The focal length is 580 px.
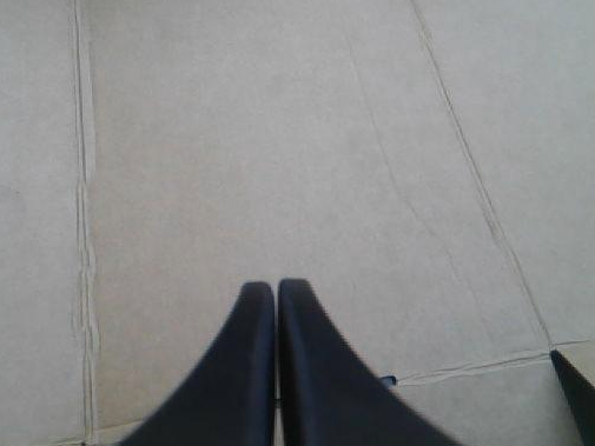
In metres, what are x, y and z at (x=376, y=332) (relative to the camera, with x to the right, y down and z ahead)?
(0.031, 0.043, 0.238)

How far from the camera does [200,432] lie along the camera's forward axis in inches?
2.74

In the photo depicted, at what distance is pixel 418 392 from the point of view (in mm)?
230

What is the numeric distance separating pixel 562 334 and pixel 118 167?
0.199 m

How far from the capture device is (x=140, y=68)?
0.285 meters

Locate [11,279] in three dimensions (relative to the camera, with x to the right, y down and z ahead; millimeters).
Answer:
(-122, 24, 248)

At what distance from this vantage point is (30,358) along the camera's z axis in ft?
0.775

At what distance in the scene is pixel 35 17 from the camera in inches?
11.69

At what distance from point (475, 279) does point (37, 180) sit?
0.197 meters

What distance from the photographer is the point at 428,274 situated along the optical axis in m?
0.246

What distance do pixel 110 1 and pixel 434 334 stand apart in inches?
9.14

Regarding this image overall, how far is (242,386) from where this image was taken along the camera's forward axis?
0.265 feet

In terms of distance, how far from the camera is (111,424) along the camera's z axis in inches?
8.95

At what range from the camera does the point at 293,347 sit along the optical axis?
0.091 metres

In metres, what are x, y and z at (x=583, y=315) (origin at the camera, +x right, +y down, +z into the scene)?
(0.111, 0.036, 0.239)

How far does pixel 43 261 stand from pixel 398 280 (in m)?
0.151

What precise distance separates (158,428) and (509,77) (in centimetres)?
25.6

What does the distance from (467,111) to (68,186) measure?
18.7 cm
